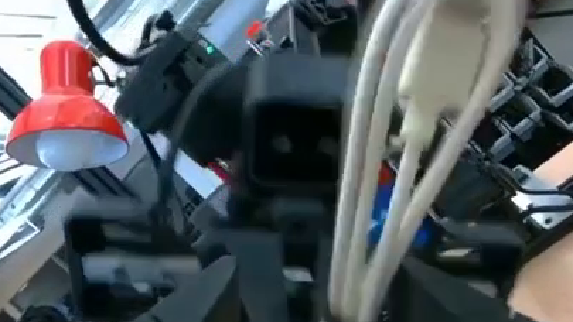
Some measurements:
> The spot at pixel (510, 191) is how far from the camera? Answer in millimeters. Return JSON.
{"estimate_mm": 631}
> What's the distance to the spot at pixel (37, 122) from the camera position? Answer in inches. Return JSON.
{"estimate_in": 17.3}
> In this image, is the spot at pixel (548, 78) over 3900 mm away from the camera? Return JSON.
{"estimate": false}
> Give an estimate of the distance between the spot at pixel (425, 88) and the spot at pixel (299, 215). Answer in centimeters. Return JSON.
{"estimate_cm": 11.0}
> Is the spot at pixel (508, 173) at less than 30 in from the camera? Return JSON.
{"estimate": true}
